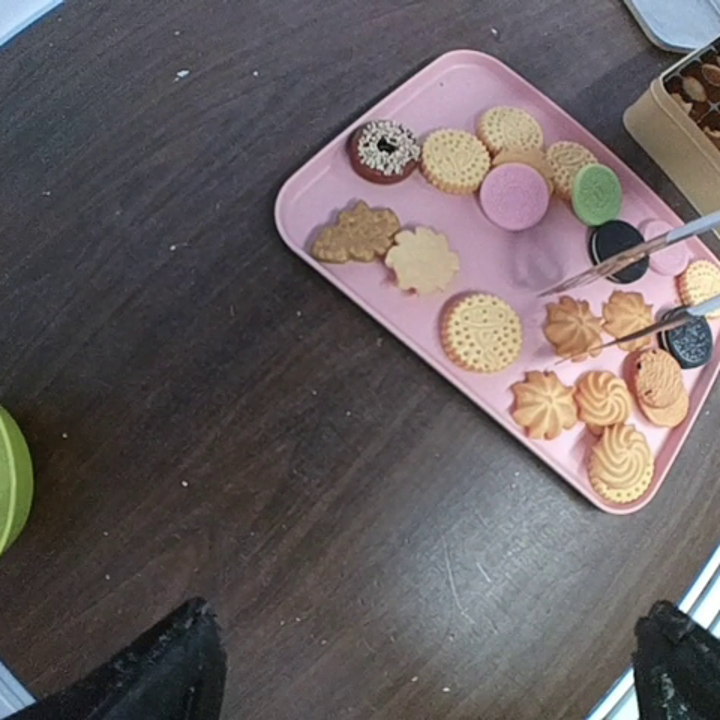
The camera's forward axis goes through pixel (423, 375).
**With axes x right, y down, z forward, give the vector in m that goes from the camera to the pink sandwich disc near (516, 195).**
(0.060, -0.116, 0.311)

